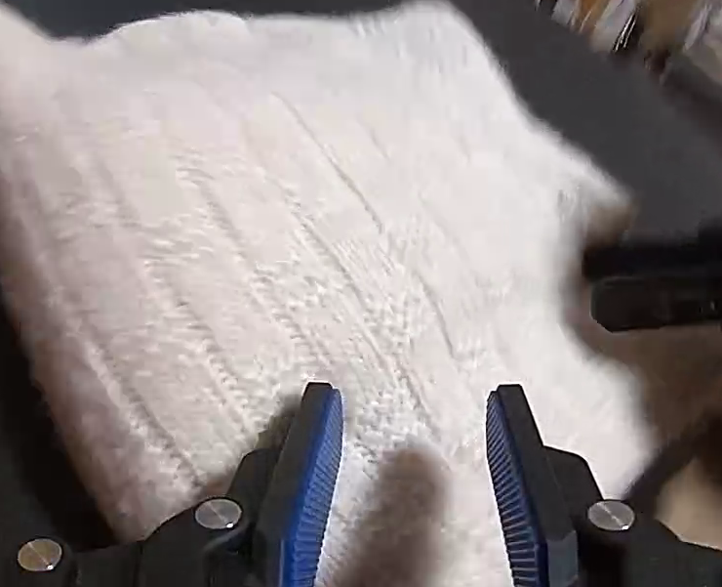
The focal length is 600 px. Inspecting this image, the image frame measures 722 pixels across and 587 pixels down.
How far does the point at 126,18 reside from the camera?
323 mm

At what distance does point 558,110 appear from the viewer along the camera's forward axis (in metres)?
0.444

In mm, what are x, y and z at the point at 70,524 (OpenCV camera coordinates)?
(-86, 70, 154)

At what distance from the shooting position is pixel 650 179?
43.0 centimetres

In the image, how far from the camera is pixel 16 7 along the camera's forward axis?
0.293 meters

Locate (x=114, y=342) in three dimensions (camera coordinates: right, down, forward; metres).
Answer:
(-0.059, 0.012, 0.135)

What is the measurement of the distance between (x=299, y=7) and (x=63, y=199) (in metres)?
0.319

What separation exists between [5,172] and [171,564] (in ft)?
0.437

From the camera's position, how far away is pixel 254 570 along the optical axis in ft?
0.256

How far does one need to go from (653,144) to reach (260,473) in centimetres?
49.8

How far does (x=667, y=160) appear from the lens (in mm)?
470

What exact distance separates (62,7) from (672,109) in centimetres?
58.4

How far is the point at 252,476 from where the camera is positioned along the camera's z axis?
97 mm

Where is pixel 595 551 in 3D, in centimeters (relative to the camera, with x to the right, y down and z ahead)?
(3.3, 3.8, 7.6)

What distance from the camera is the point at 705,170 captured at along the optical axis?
495mm

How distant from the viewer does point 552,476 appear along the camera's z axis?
93mm
